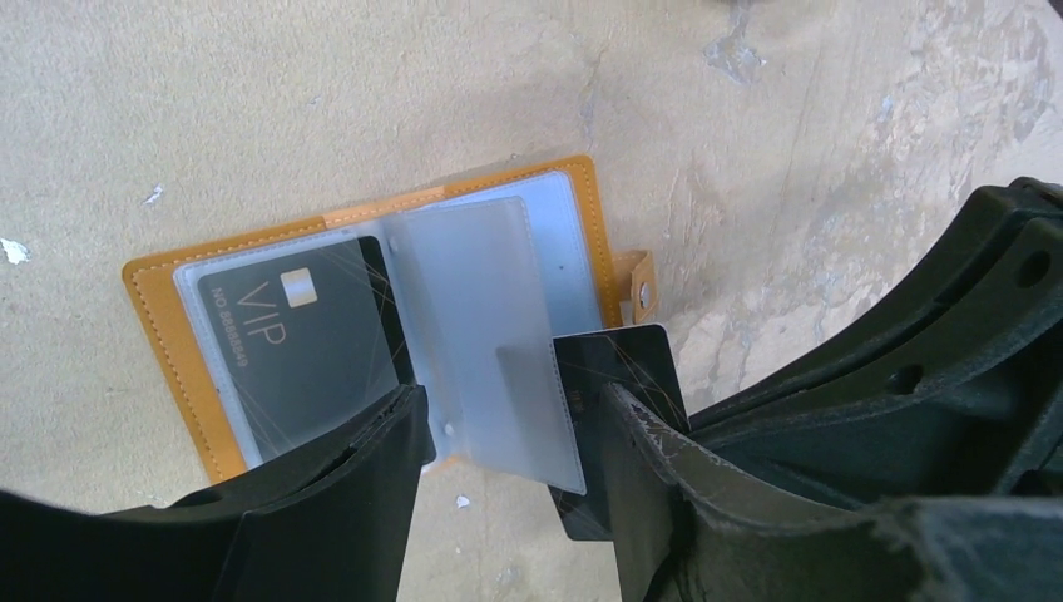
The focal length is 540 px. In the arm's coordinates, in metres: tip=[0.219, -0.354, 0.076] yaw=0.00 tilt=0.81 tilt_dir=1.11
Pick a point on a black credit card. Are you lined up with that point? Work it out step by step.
Black credit card: at (300, 307)
Where the gripper would land if lowered vertically: (461, 363)
Offset right in the picture: about -0.051 m
Offset up in the picture: about 0.021 m
Picture right, in the arm's axes = (cos(yaw), sin(yaw)) = (cos(0.00), sin(0.00)) = (1.000, 0.000)
Picture up, in the arm's axes = (-sin(yaw), cos(yaw)) = (0.000, 1.000)
Move = offset right * picture right + offset up * picture up = -0.051 * (1.000, 0.000) + 0.021 * (0.000, 1.000) = (-0.051, 0.021) m
Goal = tip + move = (0.219, -0.354) + (-0.051, 0.021) = (0.168, -0.333) m
Distance to move = sqrt((-0.051)^2 + 0.021^2) = 0.055 m
Lined up (within 0.02 m)? 0.055 >= 0.02, so no
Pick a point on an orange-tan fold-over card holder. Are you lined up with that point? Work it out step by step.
Orange-tan fold-over card holder: at (622, 272)
Where the gripper would land if lowered vertically: (461, 363)
Offset right in the picture: about 0.076 m
Offset up in the picture: about 0.029 m
Picture right, in the arm's axes = (cos(yaw), sin(yaw)) = (cos(0.00), sin(0.00)) = (1.000, 0.000)
Picture up, in the arm's axes = (-sin(yaw), cos(yaw)) = (0.000, 1.000)
Move = offset right * picture right + offset up * picture up = 0.076 * (1.000, 0.000) + 0.029 * (0.000, 1.000) = (0.076, 0.029) m
Goal = tip + move = (0.219, -0.354) + (0.076, 0.029) = (0.295, -0.325) m
Distance to move = sqrt(0.076^2 + 0.029^2) = 0.081 m
Lined up (within 0.02 m)? 0.081 >= 0.02, so no
